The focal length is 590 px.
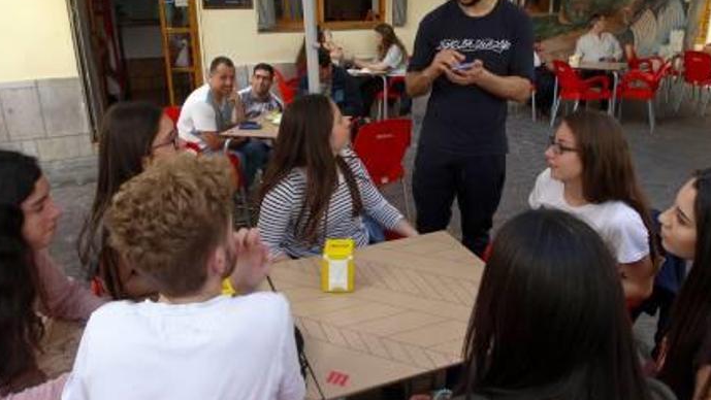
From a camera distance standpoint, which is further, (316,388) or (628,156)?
(628,156)

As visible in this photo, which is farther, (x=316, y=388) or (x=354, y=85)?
(x=354, y=85)

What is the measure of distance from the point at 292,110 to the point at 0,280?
1.24m

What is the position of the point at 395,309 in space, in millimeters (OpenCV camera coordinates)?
(124, 339, 1823)

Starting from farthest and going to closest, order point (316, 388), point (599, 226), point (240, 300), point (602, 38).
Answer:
point (602, 38), point (599, 226), point (316, 388), point (240, 300)

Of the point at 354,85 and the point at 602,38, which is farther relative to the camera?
the point at 602,38

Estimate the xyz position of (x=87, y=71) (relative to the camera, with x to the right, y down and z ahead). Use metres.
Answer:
(-2.80, -1.34, 6.14)

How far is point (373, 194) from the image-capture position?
8.63 ft

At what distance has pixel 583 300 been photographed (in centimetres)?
97

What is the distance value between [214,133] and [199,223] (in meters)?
3.62

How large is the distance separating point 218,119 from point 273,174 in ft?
8.42

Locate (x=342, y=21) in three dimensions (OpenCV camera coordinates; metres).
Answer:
(-0.18, -2.45, 8.02)

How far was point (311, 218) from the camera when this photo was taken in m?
2.37

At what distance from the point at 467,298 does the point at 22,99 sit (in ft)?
19.1

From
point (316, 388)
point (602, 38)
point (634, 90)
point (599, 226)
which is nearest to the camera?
point (316, 388)

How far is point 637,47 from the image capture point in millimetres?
10703

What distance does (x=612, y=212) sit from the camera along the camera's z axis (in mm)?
2089

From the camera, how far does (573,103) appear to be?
861cm

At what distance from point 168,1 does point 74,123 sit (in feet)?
6.28

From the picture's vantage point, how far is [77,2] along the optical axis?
5936 mm

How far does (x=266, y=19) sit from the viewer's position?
24.1 ft

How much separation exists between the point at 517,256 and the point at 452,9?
1.98m

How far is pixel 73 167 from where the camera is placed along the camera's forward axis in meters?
6.13
